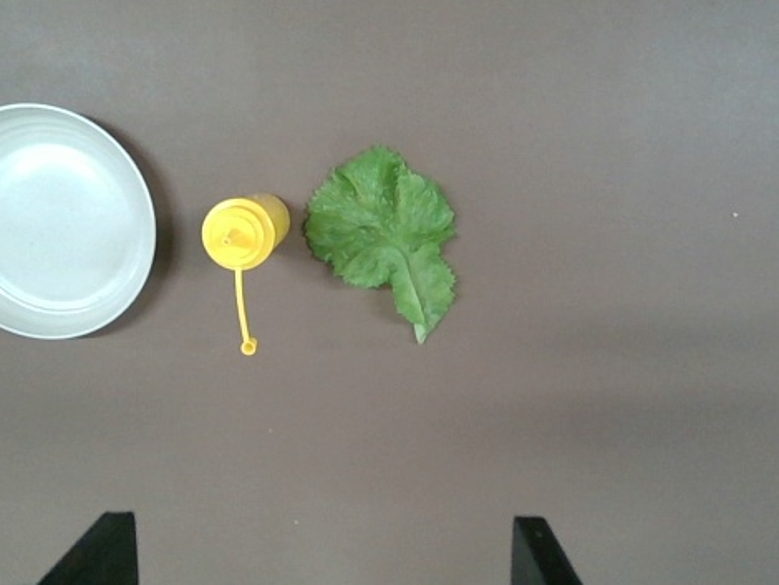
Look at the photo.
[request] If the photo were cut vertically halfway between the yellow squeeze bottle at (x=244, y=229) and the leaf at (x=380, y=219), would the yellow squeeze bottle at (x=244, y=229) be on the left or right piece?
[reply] Left.
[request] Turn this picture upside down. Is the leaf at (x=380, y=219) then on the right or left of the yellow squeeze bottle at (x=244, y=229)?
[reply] Left.
